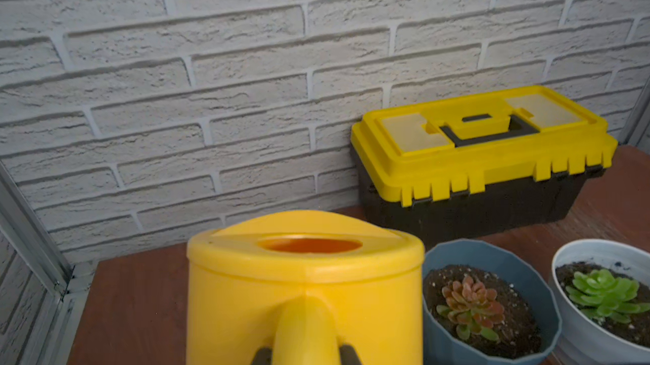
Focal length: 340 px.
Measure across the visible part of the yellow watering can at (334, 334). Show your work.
True span ≈ 6.7 cm
Edge pixels: (187, 333), (421, 336)
Span in the image = sqrt((421 - 187)^2 + (336 - 333)^2) = 234 px
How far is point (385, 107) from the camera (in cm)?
61.2
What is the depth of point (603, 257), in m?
0.412
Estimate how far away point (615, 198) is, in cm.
62.8
